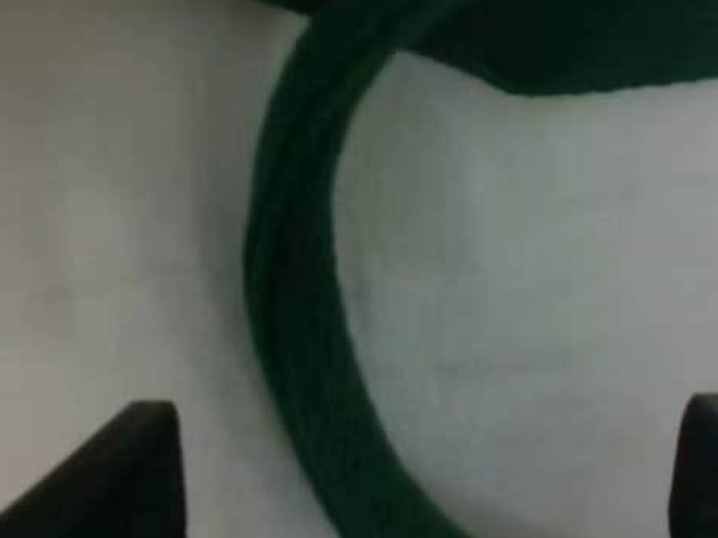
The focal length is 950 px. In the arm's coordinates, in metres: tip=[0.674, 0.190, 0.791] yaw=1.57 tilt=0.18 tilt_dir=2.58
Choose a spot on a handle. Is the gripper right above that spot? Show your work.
Handle: pixel (293, 307)
Where the gripper would land: (397, 338)
Error right in the picture ≈ -0.018 m
Error up in the picture ≈ 0.007 m
Picture right, in the arm's axes = (cos(yaw), sin(yaw)) = (cos(1.57), sin(1.57)) = (0.001, 1.000)
Picture up, in the arm's axes = (-sin(yaw), cos(yaw)) = (-1.000, 0.001)
Move = error right × picture right + error up × picture up = -0.018 × (0.001, 1.000) + 0.007 × (-1.000, 0.001) = (-0.007, -0.018) m
New position = tip + move = (0.674, 0.190) + (-0.007, -0.018) = (0.667, 0.172) m
Length of the move = √((-0.007)² + (-0.018)²) = 0.019 m
Lined up (within 0.02 m)? 0.019 < 0.02, so yes
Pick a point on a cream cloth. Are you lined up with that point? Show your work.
Cream cloth: pixel (567, 276)
Where the gripper would land: (397, 338)
Error right in the picture ≈ 0.031 m
Error up in the picture ≈ 0.010 m
Picture right, in the arm's axes = (cos(yaw), sin(yaw)) = (cos(1.57), sin(1.57)) = (0.001, 1.000)
Picture up, in the arm's axes = (-sin(yaw), cos(yaw)) = (-1.000, 0.001)
Move = error right × picture right + error up × picture up = 0.031 × (0.001, 1.000) + 0.010 × (-1.000, 0.001) = (-0.010, 0.031) m
New position = tip + move = (0.674, 0.190) + (-0.010, 0.031) = (0.664, 0.221) m
Length of the move = √((-0.010)² + 0.031²) = 0.033 m
Lined up (within 0.02 m)? 0.033 ≥ 0.02, so no
